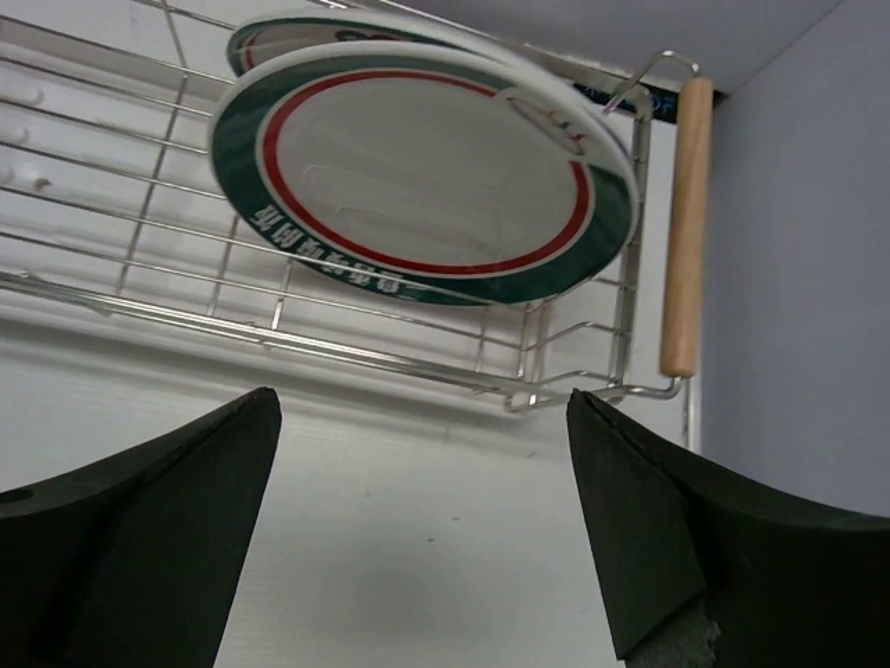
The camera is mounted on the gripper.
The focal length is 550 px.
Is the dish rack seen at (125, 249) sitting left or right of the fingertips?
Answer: Left.
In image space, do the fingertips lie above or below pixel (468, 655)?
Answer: Above.
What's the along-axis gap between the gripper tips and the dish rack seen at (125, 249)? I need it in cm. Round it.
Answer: About 18cm.
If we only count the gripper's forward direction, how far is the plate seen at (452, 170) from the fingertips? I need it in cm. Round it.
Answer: About 14cm.
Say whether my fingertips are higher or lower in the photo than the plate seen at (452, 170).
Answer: Lower.
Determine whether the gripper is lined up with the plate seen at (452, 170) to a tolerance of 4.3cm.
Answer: Yes.
